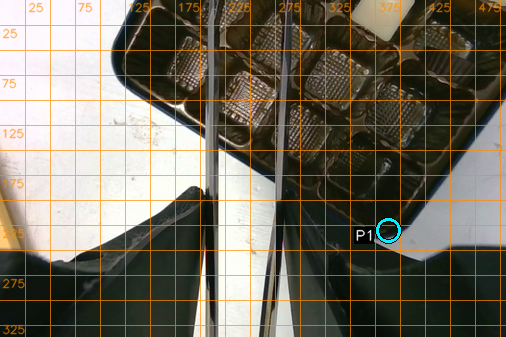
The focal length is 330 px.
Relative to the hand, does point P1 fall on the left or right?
Right.
